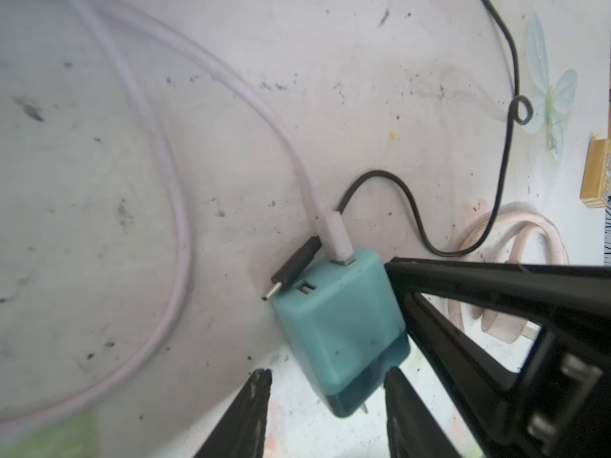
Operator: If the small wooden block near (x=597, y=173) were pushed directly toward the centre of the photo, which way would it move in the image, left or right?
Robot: Left
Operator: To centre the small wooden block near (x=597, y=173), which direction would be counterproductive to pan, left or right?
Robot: Left
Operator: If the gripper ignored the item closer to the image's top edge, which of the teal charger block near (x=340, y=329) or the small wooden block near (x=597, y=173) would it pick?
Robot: The teal charger block
